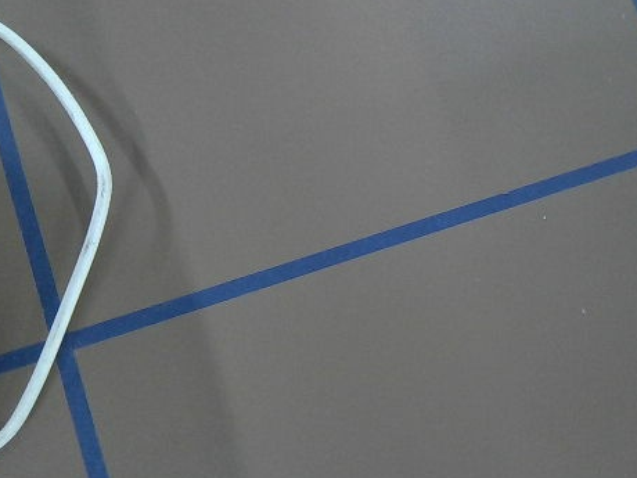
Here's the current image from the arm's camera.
**Tell me the distance from the camera to the surface at [445, 151]. Use mm. Tell me briefly.**
It's 396 mm away.

**Let me know the depth of the surface at [272, 355]. Use mm. Tell me briefly.**
It's 376 mm away.

**Report the depth value at the surface at [482, 142]. Use mm. Tell me briefly.**
398 mm.

**Compute the norm of the vector from the surface at [482, 142] to the surface at [517, 270]. Use mm. Tell me briefly.**
Just about 83 mm.

